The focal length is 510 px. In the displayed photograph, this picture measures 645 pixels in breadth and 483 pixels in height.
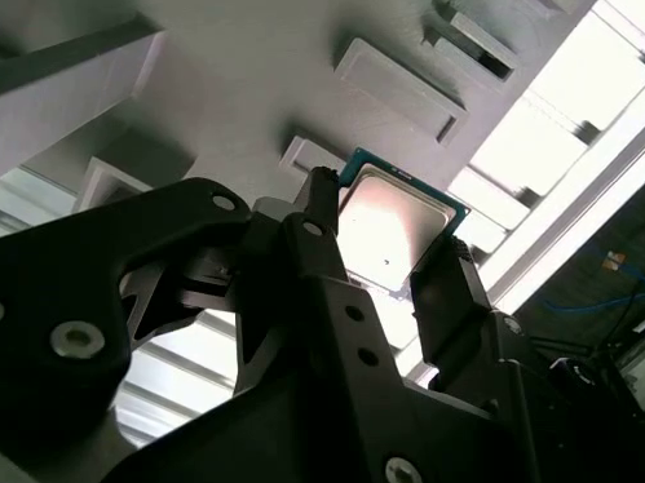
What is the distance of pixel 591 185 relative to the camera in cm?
24.6

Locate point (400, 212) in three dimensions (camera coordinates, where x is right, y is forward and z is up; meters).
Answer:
(0.022, 0.146, 0.008)

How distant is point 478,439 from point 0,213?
28.0 centimetres

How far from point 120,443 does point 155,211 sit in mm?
46

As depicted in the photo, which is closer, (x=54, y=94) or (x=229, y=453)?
(x=229, y=453)

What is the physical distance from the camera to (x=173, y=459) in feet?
0.198

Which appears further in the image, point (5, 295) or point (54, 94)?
point (54, 94)

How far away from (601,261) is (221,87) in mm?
1246

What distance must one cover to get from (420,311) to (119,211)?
8.7 cm

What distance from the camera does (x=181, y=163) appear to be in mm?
242

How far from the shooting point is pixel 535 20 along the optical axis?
20.5 centimetres

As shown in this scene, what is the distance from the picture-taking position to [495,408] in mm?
90

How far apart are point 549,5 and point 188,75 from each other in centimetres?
15.2

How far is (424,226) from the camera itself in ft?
0.483

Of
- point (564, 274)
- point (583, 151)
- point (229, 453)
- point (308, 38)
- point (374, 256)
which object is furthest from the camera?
point (564, 274)

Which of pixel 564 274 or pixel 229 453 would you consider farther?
pixel 564 274

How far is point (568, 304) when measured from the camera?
1295 mm

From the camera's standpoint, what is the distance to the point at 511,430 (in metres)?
0.081

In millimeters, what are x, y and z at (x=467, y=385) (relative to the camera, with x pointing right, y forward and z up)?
(31, 107, -31)

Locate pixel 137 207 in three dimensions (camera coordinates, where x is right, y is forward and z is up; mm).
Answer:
(-35, 98, 6)

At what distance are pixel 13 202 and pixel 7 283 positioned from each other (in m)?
0.233

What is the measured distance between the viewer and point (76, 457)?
0.204 feet

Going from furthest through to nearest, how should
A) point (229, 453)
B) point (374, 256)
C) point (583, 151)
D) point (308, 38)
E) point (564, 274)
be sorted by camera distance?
1. point (564, 274)
2. point (583, 151)
3. point (308, 38)
4. point (374, 256)
5. point (229, 453)
